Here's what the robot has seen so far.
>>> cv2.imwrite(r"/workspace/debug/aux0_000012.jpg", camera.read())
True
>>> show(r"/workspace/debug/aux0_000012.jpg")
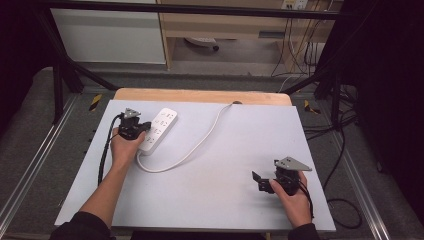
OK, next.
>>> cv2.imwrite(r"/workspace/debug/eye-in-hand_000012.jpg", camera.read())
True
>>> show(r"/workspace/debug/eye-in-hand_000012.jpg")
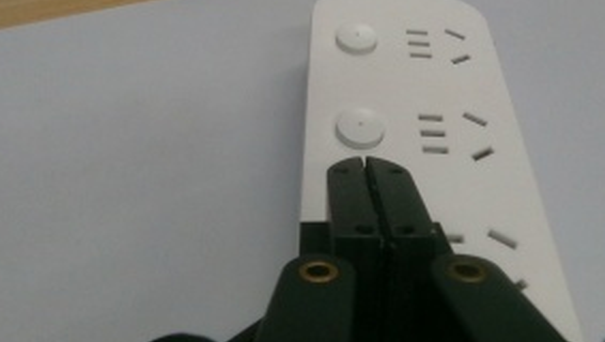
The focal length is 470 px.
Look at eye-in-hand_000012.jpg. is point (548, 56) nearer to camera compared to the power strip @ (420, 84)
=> No
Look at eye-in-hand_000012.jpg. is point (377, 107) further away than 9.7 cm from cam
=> Yes
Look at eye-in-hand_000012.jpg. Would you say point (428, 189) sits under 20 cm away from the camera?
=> Yes
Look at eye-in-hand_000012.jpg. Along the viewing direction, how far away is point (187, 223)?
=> Approximately 15.5 cm.
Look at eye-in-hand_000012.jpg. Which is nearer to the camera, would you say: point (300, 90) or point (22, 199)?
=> Pretty sure it's point (22, 199).
